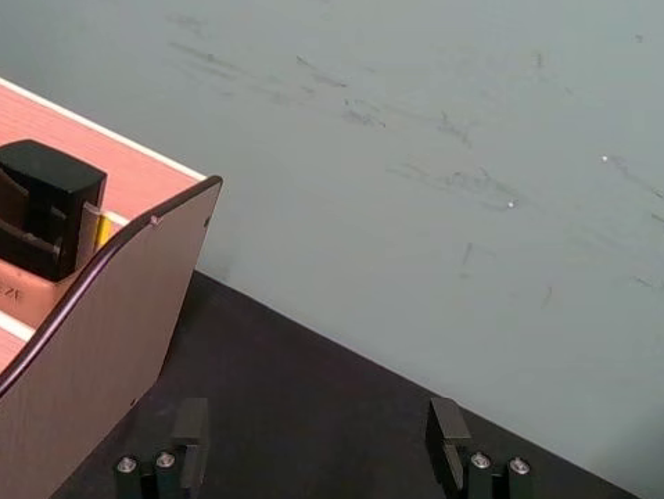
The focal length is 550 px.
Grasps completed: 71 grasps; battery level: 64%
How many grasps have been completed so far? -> 71 grasps have been completed.
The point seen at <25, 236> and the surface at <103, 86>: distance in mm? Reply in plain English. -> Best guess: 269 mm.
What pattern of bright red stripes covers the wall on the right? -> No stripes; it's plain grey-blue with scuffs.
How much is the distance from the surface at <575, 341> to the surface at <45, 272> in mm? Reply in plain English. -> ~356 mm
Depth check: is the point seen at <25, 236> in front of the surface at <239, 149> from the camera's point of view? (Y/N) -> Y.
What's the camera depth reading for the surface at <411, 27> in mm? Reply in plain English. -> The camera is 358 mm from the surface at <411, 27>.
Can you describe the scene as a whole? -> A wooden organizer with a curved side panel stands at the left on a dark surface, holding a black object and a peach-coloured item. A pale, scuffed wall fills much of the background. Two dark gripper fingers reach in from the bottom edge.
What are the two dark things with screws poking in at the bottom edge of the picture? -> The gripper's fingers.
